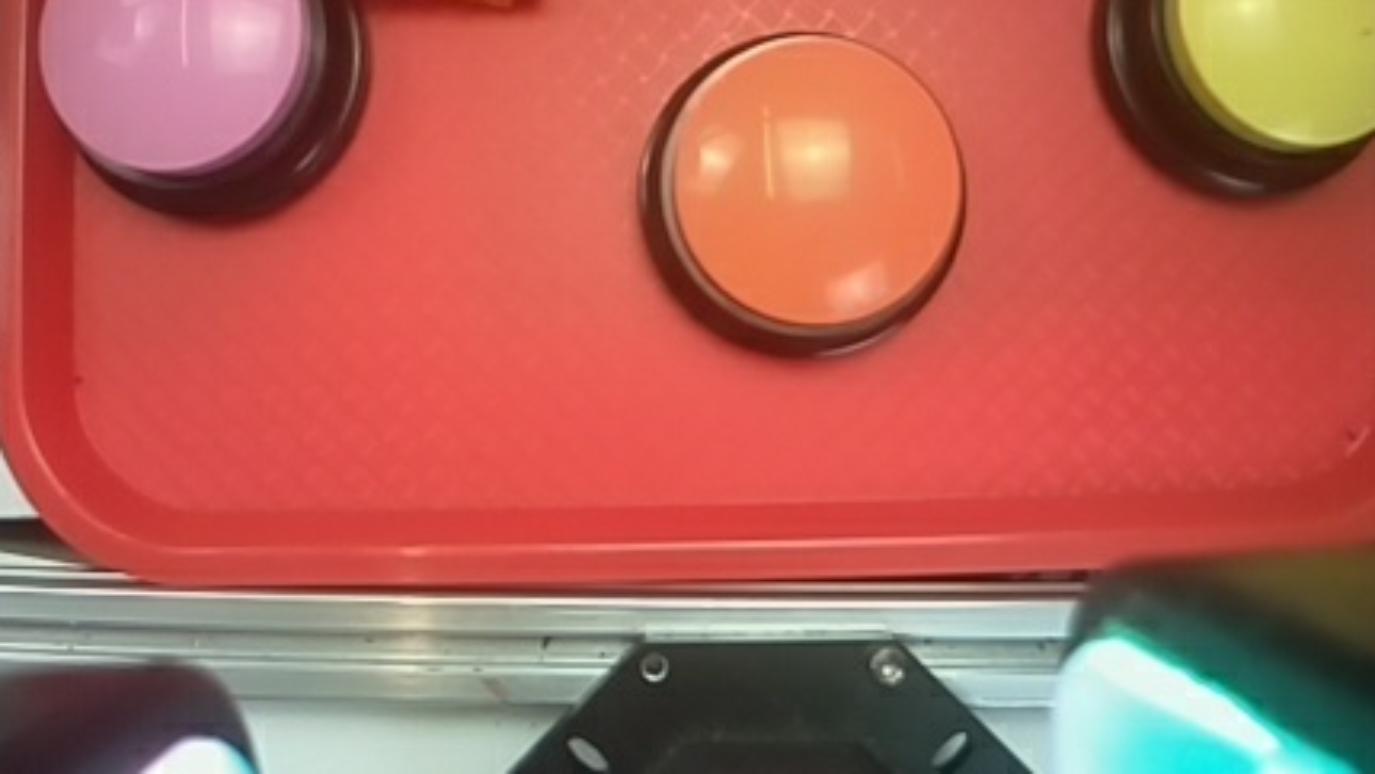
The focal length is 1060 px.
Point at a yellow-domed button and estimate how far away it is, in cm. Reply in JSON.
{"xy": [1283, 20], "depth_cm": 26.6}
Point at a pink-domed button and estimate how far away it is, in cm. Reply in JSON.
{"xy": [190, 55], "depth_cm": 26.1}
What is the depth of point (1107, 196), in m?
0.294
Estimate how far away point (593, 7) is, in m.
0.295
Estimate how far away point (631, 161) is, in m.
0.294
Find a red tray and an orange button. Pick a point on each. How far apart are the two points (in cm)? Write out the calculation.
Red tray: at (663, 468), depth ≈ 29.3 cm
Orange button: at (804, 190), depth ≈ 26.8 cm
Offset across the image ≈ 8.2 cm
Depth offset = 29.3 - 26.8 = 2.5 cm
Total distance = √(offset across the image² + depth offset²) = √(8.2² + 2.5²) = 8.6 cm
